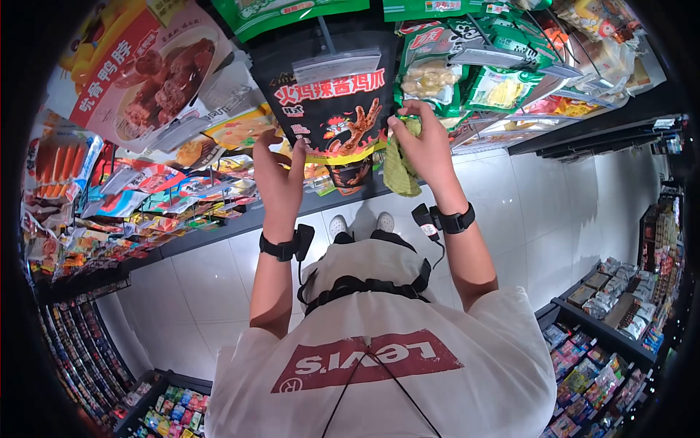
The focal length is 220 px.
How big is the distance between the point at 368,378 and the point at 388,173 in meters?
0.342

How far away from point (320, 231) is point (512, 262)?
1.686 metres

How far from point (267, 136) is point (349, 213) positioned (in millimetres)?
1195

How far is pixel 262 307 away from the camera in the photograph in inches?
14.91

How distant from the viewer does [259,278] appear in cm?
37.7

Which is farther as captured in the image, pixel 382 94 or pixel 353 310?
pixel 353 310

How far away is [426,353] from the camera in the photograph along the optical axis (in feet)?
0.722

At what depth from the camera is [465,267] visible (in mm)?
366

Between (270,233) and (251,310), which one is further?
(251,310)

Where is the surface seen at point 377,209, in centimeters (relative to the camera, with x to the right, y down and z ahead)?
(11.8, -8.9, 153.9)

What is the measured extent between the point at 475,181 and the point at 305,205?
1.340 meters

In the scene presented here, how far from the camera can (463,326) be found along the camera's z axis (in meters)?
0.269

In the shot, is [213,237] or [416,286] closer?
[416,286]

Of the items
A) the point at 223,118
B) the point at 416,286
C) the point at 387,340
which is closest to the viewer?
the point at 387,340

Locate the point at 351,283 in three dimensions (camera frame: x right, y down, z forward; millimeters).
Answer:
(-19, 122, 438)

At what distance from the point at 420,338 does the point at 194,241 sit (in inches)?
70.52

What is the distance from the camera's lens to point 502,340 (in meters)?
0.226

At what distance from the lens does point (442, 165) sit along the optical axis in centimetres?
31.7

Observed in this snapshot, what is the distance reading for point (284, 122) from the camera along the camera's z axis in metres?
0.323

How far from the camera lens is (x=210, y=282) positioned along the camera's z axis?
4.918 feet

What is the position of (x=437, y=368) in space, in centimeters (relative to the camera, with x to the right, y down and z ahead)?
(8.3, 15.8, 19.6)

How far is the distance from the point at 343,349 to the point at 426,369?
0.104m

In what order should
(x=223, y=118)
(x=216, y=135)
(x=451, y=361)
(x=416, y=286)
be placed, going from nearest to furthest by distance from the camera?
(x=451, y=361) → (x=223, y=118) → (x=216, y=135) → (x=416, y=286)
